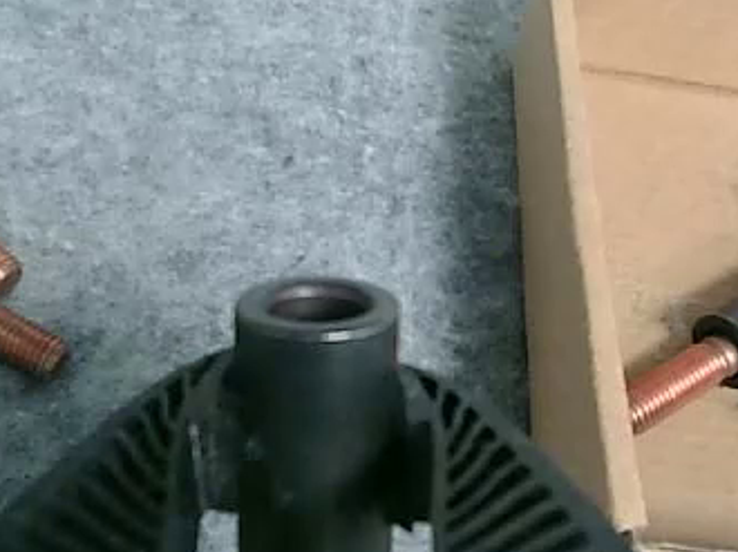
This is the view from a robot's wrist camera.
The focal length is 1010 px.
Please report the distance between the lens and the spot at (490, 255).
Roughly 23.5 cm.
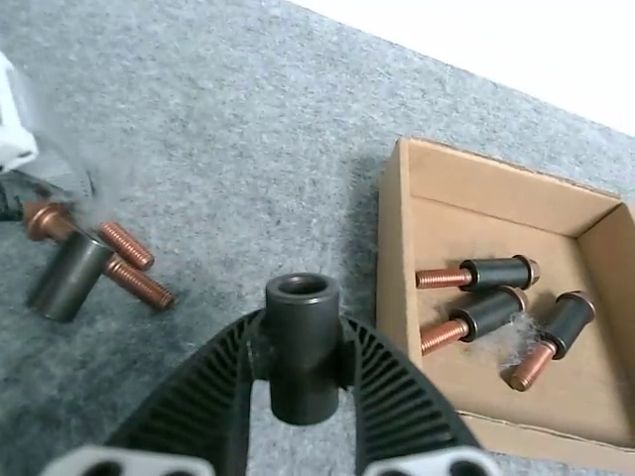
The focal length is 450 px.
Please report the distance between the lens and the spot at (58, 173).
Roughly 16.6 cm.
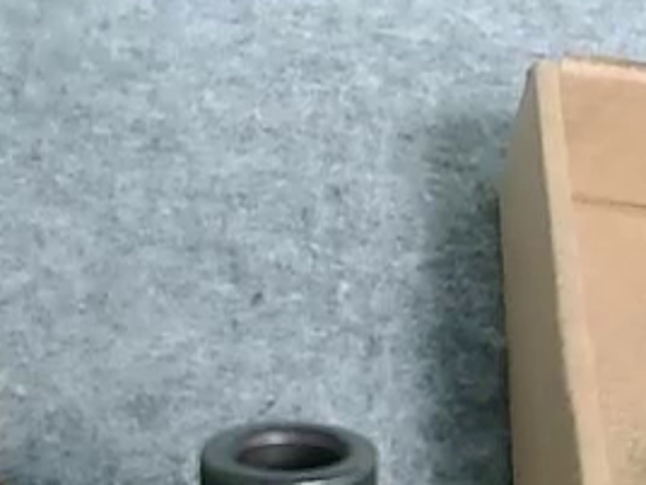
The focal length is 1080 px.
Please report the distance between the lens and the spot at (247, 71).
Roughly 29.6 cm.
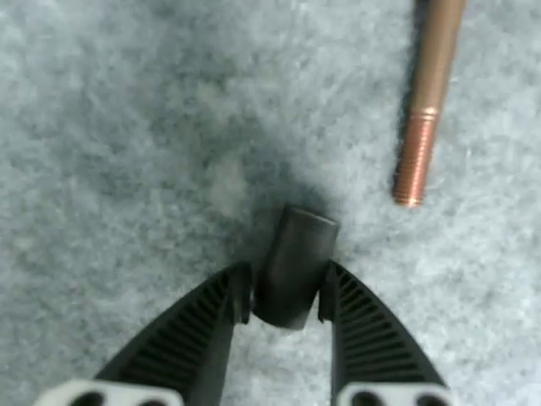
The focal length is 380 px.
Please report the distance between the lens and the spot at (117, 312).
Roughly 12.1 cm.
